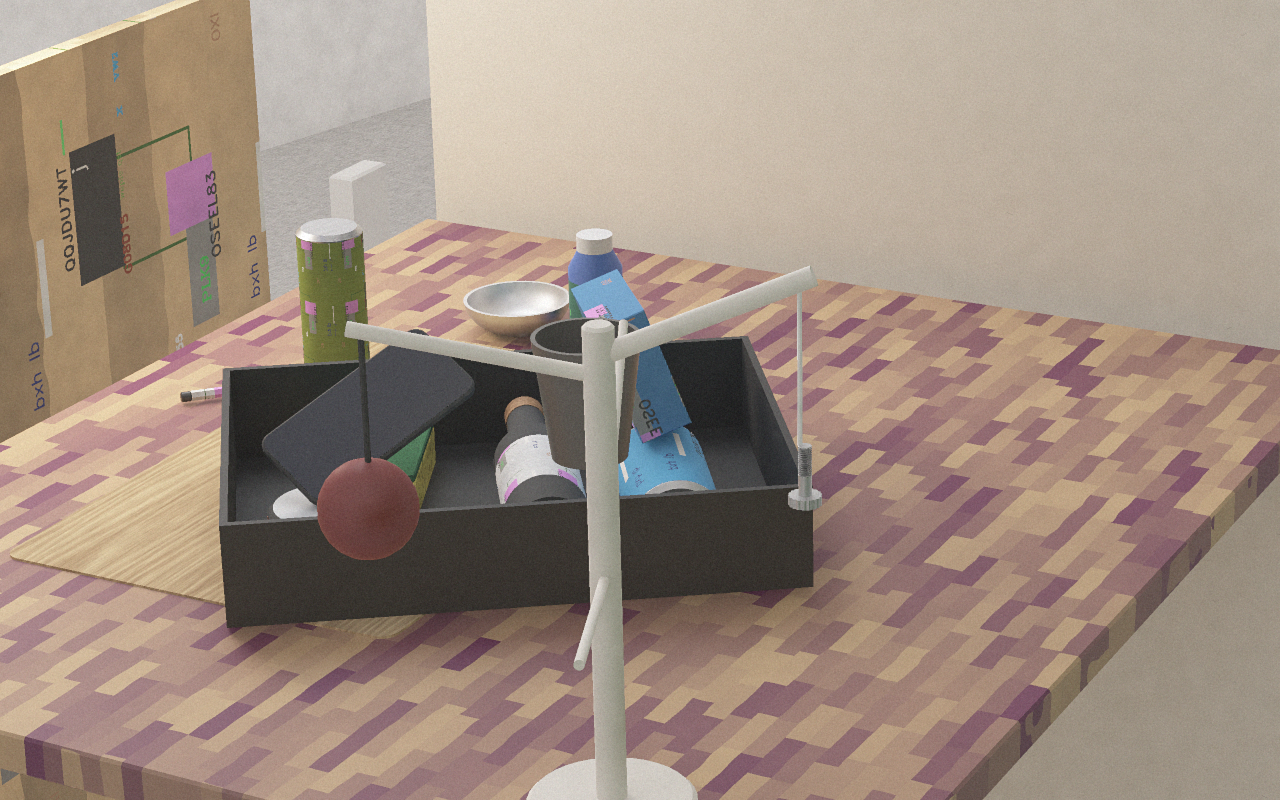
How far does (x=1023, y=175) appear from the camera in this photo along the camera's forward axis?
266.0 centimetres

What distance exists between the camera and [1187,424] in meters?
2.416

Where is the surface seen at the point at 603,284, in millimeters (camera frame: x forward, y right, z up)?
(2315, -27, 85)

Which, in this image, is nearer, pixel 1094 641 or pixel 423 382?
pixel 1094 641

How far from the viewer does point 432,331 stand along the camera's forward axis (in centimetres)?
265.1

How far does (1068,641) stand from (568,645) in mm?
330

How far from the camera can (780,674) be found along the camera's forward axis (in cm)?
203.0

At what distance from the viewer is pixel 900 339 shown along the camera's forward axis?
2606 mm

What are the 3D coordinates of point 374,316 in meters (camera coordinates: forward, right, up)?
(2.689, -0.228, 0.072)

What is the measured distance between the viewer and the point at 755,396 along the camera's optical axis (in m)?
2.339

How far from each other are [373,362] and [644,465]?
21.8 cm

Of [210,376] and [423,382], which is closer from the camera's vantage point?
[423,382]

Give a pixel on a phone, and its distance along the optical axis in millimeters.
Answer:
[393, 409], 2236 millimeters

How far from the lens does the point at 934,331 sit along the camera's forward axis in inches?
103.24

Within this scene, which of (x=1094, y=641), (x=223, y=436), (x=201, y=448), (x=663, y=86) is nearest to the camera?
(x=1094, y=641)

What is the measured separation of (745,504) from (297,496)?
330 millimetres

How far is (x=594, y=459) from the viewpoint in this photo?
1.768 m

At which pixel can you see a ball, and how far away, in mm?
[368, 509], 1770 mm

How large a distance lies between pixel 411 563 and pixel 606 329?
0.420m
